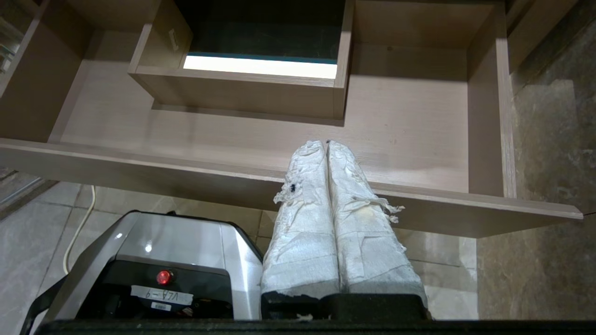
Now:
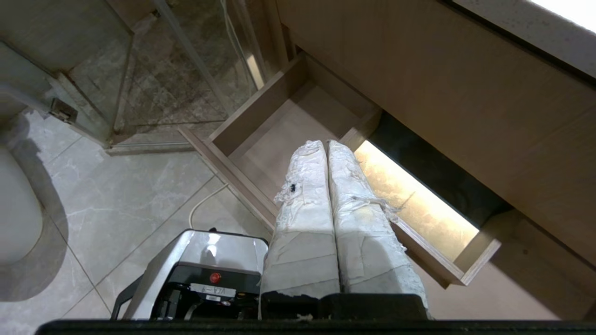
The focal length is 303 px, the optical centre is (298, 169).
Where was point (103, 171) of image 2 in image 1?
out of view
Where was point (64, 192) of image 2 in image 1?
out of view
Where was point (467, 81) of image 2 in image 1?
out of view
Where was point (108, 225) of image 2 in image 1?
out of view
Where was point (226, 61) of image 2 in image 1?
hidden
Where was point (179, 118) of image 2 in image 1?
hidden
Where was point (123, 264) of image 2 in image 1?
out of view
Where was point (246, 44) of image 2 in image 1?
out of view
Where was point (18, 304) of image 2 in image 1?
out of view
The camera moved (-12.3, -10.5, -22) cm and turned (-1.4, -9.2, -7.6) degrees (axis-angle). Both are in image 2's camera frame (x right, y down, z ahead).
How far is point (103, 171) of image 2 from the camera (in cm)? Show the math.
Match in image 1: out of view, so can't triangulate
Depth ≈ 125.6 cm
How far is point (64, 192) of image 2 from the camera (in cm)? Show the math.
Match in image 1: out of view, so can't triangulate
Depth ≈ 124.4 cm
